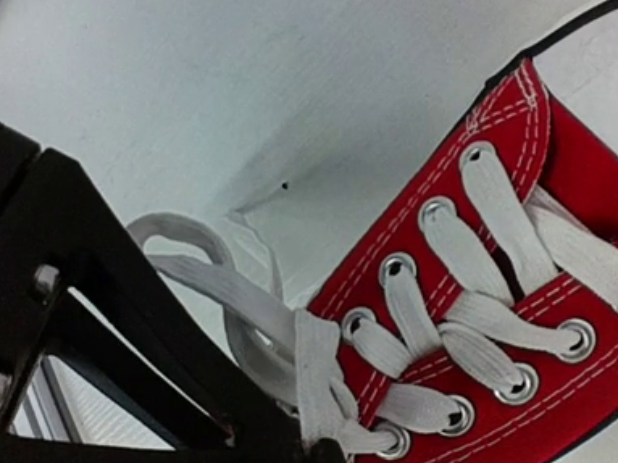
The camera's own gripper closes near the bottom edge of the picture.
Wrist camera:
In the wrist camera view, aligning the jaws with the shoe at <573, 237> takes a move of 2 in to the right and 1 in up.
